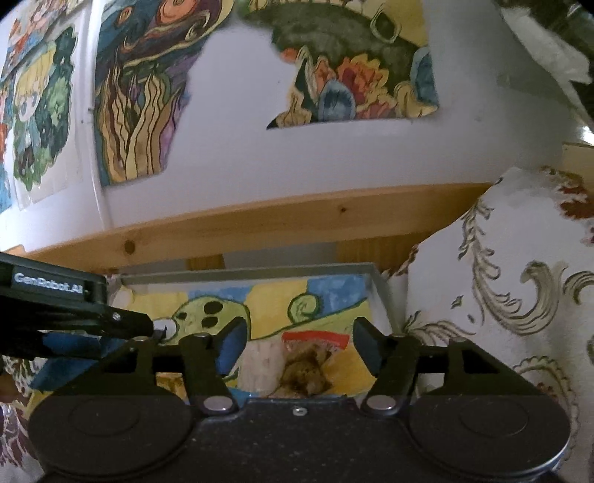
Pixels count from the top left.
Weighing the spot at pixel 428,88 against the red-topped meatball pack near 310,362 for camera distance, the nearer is the red-topped meatball pack near 310,362.
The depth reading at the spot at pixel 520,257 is 6.7 inches.
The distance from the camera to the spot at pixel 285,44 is 11.6 inches.
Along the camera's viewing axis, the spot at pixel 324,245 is 12.7 inches out.
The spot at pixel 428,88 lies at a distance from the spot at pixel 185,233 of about 15.1 inches.
